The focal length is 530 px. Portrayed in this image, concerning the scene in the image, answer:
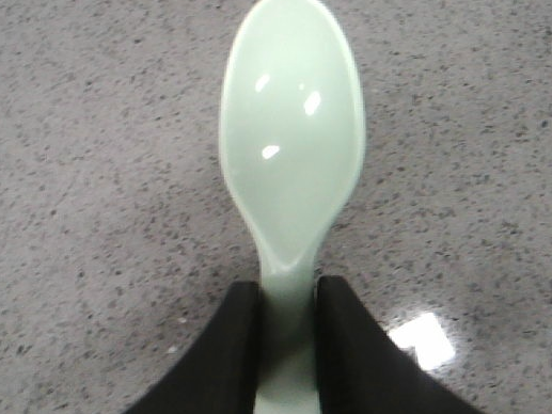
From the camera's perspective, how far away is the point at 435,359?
0.23 metres

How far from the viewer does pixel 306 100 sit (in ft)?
0.36

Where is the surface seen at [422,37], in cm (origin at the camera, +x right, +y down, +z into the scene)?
(7.3, -8.4, 25.9)

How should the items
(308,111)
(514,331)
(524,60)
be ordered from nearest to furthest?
(308,111) < (514,331) < (524,60)

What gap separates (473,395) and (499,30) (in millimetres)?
171

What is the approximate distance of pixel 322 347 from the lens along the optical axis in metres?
0.10

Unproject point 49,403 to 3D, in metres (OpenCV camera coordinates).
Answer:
(-0.099, 0.086, 0.240)

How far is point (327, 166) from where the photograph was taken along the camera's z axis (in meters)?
0.11

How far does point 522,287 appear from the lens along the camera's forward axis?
234 mm

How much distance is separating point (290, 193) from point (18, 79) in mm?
217

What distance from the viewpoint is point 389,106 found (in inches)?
10.01

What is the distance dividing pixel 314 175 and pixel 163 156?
0.526ft

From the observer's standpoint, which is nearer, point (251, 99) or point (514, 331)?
point (251, 99)

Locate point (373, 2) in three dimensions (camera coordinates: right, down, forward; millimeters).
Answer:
(50, -104, 265)

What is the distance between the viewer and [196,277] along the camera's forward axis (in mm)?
246

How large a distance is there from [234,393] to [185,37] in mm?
228

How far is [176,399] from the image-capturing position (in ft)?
0.24

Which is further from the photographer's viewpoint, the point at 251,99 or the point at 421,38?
the point at 421,38

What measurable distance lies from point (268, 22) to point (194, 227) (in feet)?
0.51

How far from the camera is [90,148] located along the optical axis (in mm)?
261

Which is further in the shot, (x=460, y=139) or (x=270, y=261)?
(x=460, y=139)

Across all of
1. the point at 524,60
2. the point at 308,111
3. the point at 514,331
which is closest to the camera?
the point at 308,111

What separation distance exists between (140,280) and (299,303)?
15.2 centimetres
